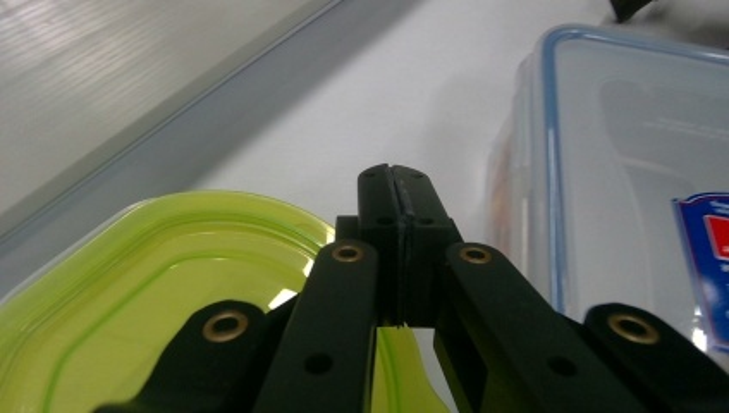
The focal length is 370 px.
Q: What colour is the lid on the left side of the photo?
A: The lid is yellow-green.
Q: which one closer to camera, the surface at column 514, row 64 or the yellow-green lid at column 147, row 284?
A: yellow-green lid at column 147, row 284
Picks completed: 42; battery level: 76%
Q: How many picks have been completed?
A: 42 picks
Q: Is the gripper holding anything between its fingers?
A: No, nothing visible
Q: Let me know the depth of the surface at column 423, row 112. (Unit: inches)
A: 8.4
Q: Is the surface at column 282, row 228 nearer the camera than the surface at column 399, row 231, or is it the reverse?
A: surface at column 399, row 231
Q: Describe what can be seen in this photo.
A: A black gripper with brass-coloured rings at its joints points out over a pale surface. A container with a bright lid is on the left, and a clear plastic container with a label is on the right. A pale, flat-sided object runs across the upper left corner.
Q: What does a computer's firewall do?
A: Filters network traffic
